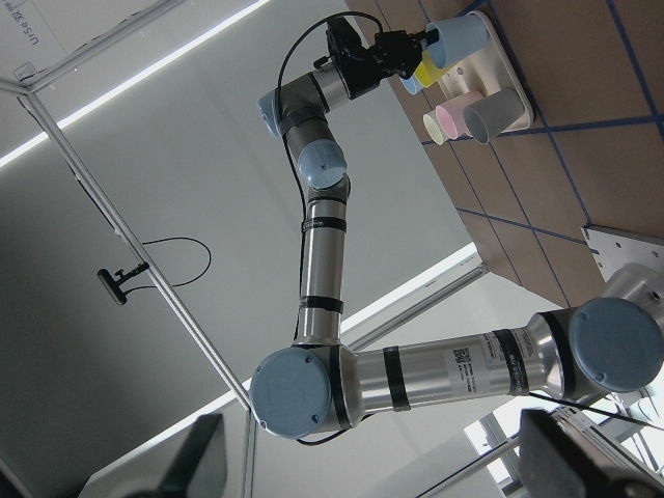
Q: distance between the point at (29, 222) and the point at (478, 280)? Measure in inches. 83.7 inches
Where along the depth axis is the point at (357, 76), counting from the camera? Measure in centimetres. 80.1 centimetres
